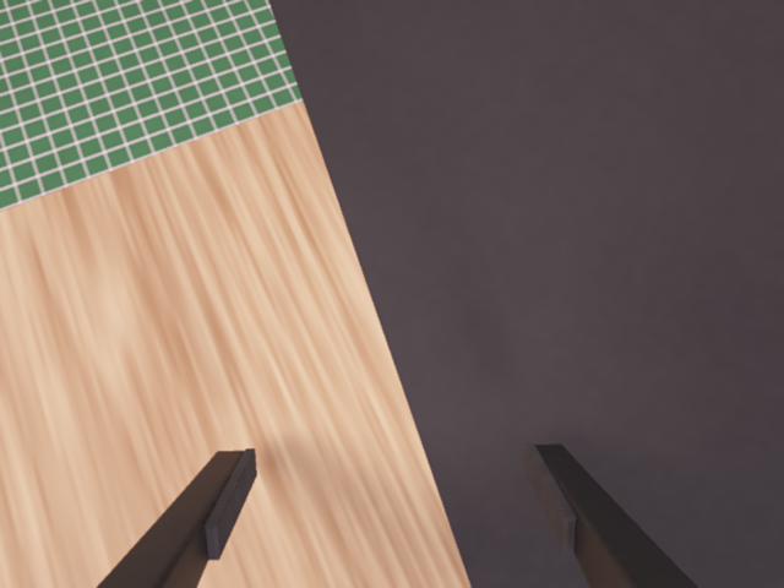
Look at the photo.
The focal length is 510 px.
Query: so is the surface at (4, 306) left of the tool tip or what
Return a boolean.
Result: True
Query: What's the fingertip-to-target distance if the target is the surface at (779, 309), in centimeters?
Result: I estimate 12.3 centimeters.
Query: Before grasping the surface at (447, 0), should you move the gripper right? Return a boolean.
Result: True
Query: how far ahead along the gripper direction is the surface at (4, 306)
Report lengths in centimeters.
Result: About 2.9 centimeters along the axis.
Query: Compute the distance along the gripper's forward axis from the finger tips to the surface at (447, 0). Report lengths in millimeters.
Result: It's 88 millimeters.
